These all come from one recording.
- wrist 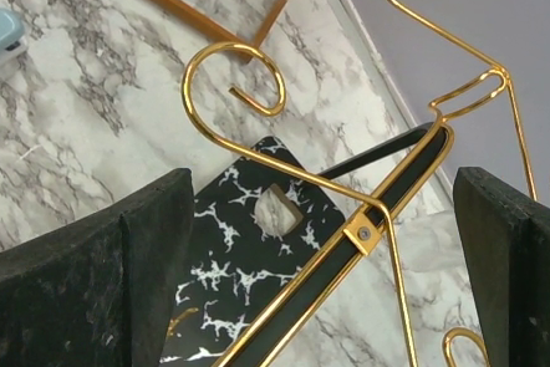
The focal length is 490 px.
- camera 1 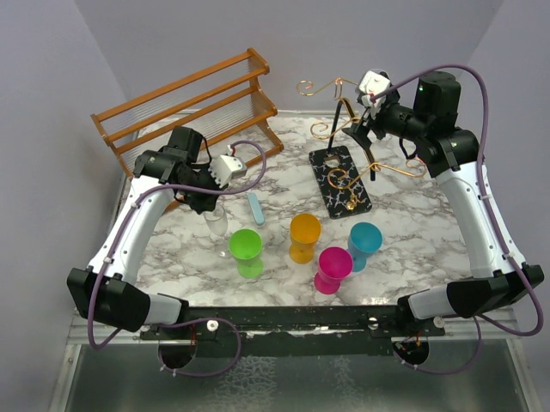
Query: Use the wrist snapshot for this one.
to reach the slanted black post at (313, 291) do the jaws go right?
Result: Nope.
